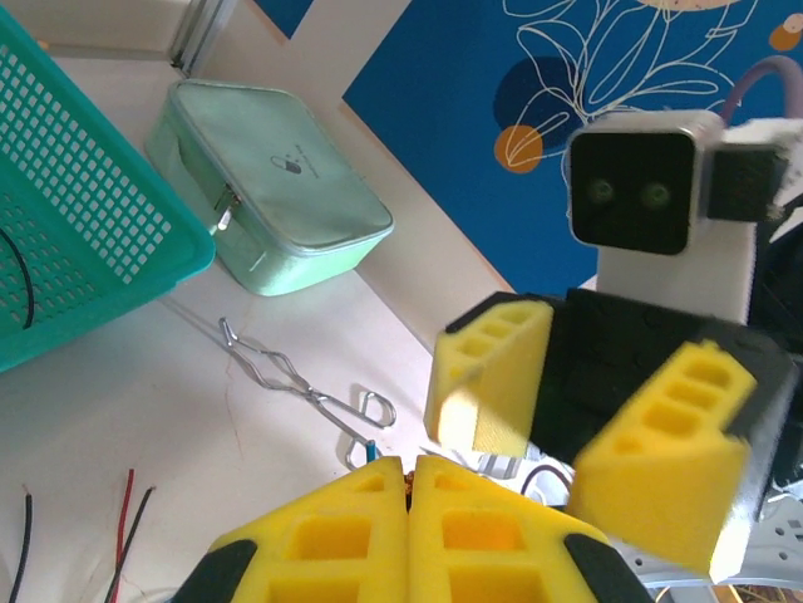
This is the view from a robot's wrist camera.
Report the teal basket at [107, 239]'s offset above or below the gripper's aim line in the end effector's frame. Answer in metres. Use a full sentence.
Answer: The TCP, moving up or down in gripper coordinates to center on the teal basket at [107, 239], needs to go 0.067 metres down.
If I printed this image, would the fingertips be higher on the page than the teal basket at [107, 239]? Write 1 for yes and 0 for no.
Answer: 0.
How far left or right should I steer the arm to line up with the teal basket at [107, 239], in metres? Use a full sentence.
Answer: The left-right offset of the teal basket at [107, 239] with respect to the end effector is 0.265 metres left.
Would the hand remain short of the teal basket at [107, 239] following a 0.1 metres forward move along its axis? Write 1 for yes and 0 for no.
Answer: 1
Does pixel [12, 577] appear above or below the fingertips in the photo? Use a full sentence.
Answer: In the photo, pixel [12, 577] is below the fingertips.
